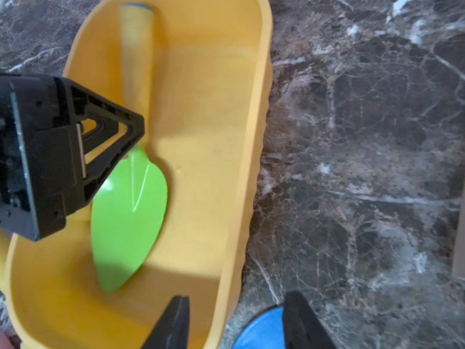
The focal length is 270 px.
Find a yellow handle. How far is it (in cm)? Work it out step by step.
Pixel: (138, 15)
Edges: (122, 75), (152, 75)
Apparent size = 152 - 122 = 30 px
Real size: about 2.4 cm
Distance from the camera = focal length * real size / apparent size = 270 * 2.4 / 30 = 21.6 cm
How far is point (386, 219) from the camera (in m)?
0.172
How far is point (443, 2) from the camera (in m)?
0.192
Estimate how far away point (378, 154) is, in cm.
18.3
